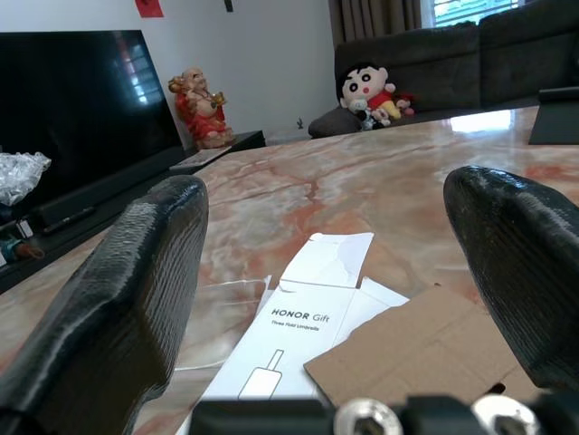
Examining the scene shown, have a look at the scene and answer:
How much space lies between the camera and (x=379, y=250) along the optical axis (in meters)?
0.336

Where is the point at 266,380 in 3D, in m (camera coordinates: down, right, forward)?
(0.090, -0.012, 0.203)

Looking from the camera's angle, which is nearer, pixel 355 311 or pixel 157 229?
pixel 157 229

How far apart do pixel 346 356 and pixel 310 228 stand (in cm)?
22.2

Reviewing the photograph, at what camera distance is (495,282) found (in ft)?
0.257

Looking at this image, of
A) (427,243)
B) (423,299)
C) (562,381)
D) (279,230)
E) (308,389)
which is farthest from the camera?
(279,230)

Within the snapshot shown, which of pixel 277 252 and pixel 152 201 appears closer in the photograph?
pixel 152 201

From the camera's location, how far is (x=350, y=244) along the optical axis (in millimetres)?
301

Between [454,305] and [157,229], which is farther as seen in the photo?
[454,305]

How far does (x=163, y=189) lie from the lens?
80 millimetres

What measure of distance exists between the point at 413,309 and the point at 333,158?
18.11 inches

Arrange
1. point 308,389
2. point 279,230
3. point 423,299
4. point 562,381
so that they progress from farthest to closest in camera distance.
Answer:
point 279,230
point 423,299
point 308,389
point 562,381

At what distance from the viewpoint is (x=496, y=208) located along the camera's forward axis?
0.075 metres

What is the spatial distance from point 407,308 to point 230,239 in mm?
256

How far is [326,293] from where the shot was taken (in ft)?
0.860

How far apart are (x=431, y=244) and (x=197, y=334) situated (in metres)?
0.213

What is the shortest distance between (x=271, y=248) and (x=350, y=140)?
41.7 centimetres

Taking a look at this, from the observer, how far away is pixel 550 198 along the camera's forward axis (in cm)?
6.8

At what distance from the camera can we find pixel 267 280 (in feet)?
1.100

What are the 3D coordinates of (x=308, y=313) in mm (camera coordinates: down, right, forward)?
(65, 13, 246)

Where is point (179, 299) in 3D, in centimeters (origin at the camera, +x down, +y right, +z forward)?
(1.7, -2.2, 7.4)

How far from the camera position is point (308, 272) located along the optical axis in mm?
287

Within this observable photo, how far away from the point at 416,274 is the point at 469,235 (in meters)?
0.219
